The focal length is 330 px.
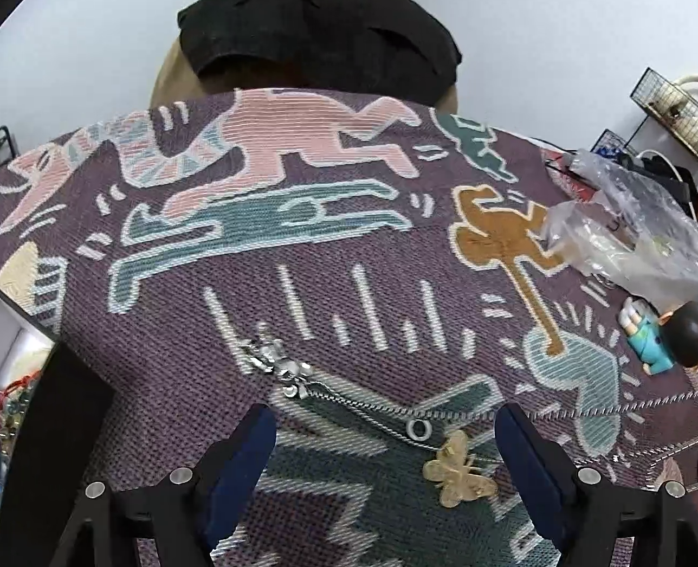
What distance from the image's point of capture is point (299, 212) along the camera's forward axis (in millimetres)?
244

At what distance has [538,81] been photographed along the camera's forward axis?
2.467 ft

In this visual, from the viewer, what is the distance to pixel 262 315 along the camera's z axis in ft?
0.616

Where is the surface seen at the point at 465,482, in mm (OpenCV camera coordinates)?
(60, 105, 146)

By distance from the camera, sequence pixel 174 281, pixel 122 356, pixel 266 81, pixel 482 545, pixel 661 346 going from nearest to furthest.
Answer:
1. pixel 482 545
2. pixel 122 356
3. pixel 174 281
4. pixel 661 346
5. pixel 266 81

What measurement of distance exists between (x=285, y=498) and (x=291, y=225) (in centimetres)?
17.4

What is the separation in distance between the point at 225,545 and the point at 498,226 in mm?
317

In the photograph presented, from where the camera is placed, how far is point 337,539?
122 mm

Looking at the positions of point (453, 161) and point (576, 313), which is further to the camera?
point (453, 161)

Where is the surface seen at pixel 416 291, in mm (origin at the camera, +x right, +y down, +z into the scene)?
(45, 5, 221)

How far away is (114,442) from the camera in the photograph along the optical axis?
0.411 ft

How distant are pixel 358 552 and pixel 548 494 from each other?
0.105 m

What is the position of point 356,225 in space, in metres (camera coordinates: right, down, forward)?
(0.005, -0.043, 0.246)

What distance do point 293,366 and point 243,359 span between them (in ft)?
0.091

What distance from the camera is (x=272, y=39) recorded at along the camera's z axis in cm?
38.1

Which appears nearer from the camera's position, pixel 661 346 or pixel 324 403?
pixel 324 403

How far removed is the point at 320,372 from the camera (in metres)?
0.174

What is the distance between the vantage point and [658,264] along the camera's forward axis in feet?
0.736

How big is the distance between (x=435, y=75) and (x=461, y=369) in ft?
1.598

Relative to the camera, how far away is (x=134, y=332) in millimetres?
164

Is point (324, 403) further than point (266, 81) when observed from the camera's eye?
No

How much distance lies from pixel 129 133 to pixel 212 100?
88 mm

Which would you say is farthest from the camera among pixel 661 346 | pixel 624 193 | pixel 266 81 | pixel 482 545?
pixel 266 81
